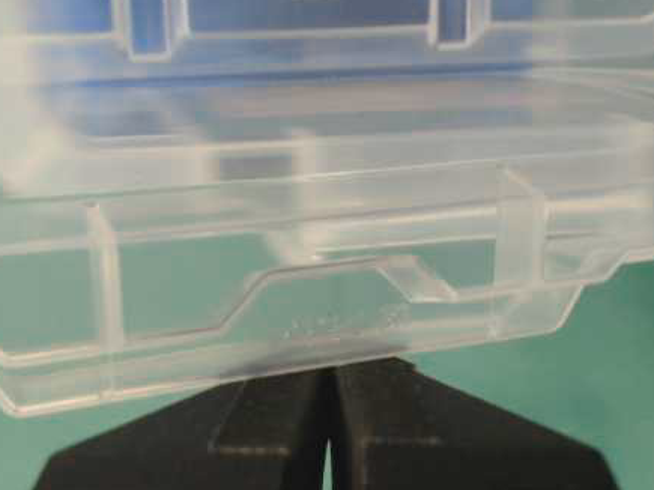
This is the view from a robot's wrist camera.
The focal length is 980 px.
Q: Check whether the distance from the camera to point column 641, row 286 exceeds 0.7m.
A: No
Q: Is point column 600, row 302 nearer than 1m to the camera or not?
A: Yes
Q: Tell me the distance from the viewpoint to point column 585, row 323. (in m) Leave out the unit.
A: 0.401
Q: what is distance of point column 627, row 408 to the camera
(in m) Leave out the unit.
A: 0.413
